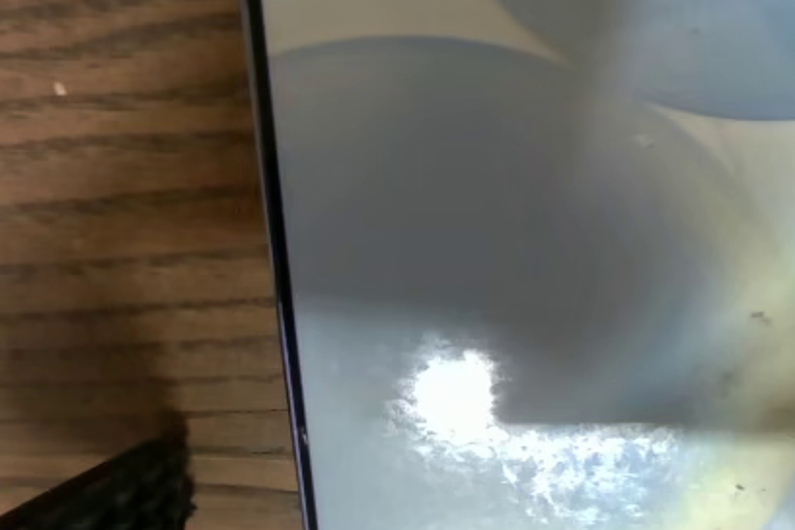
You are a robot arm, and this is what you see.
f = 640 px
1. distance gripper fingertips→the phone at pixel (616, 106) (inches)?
2.3 inches
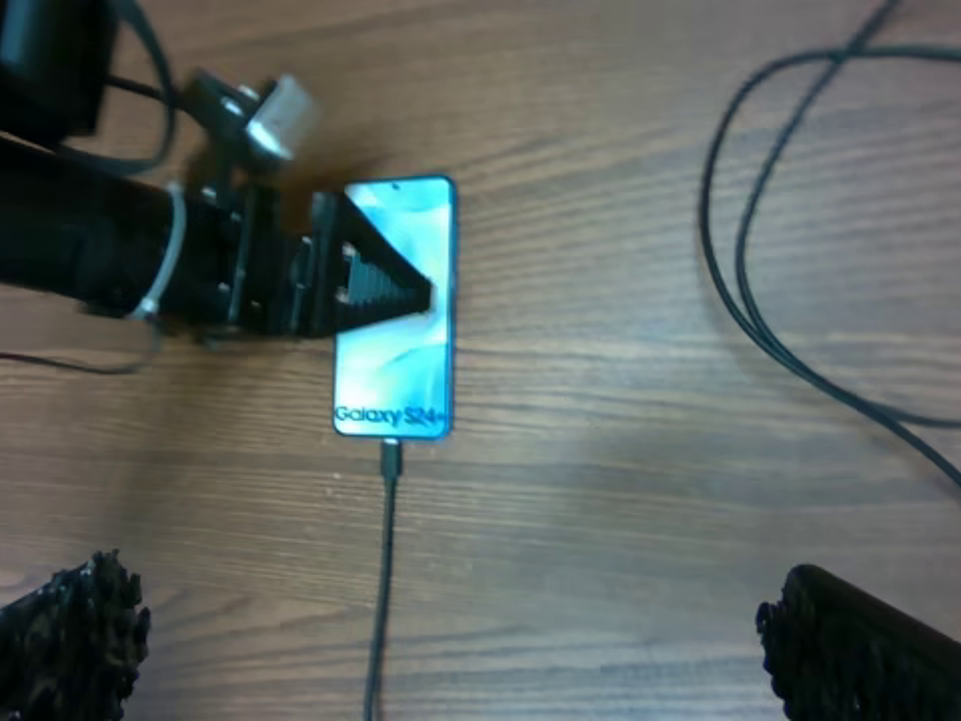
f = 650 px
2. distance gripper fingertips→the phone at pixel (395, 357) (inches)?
11.9 inches
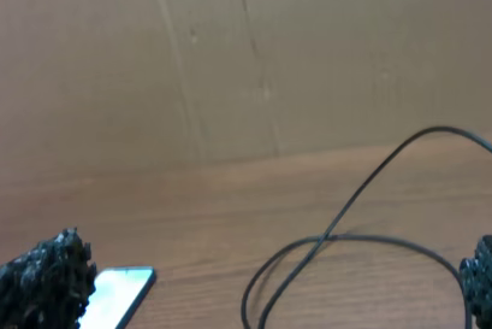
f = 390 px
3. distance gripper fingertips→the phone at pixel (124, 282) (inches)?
16.3 inches
